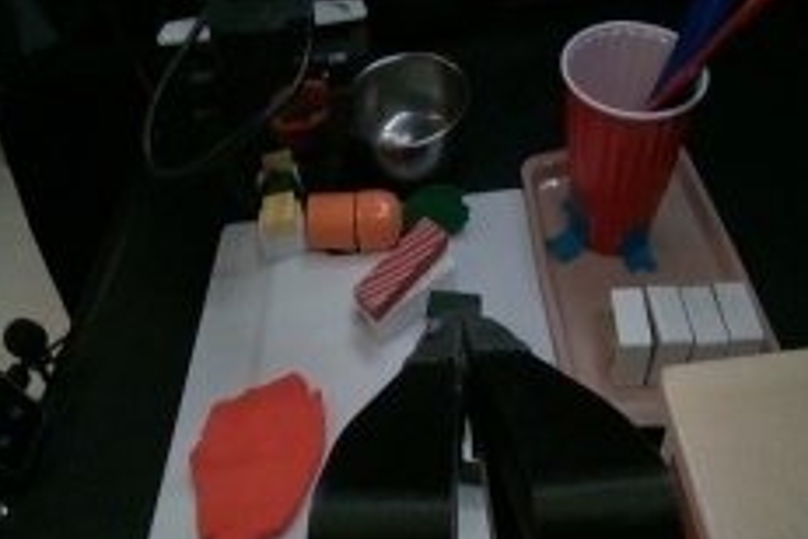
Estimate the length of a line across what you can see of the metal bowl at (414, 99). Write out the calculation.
Real size ≈ 11.7 cm
Edges: (377, 163), (429, 52)
Apparent size = sqrt((429 - 377)^2 + (163 - 52)^2) = 123 px
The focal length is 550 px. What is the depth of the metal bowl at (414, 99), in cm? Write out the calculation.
Distance from the camera = focal length * real size / apparent size = 550 * 11.7 / 123 = 52.3 cm
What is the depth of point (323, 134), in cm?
53.1
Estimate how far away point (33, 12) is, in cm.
63.8
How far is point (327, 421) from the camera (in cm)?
36.5
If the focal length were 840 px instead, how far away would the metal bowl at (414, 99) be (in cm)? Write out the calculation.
Distance from the camera = focal length * real size / apparent size = 840 * 11.7 / 123 = 79.9 cm
